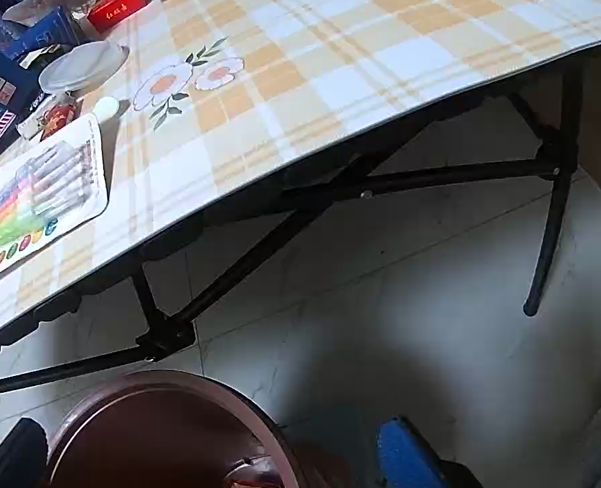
<question>Which one is closer up, the spot at pixel (84, 98) or the spot at pixel (440, 431)?</question>
<answer>spot at pixel (84, 98)</answer>
<question>Which one is closer up, the spot at pixel (209, 84) or the spot at pixel (17, 468)?</question>
<answer>spot at pixel (17, 468)</answer>
<question>Which one is closer up, the spot at pixel (310, 148) or the spot at pixel (443, 246)?</question>
<answer>spot at pixel (310, 148)</answer>
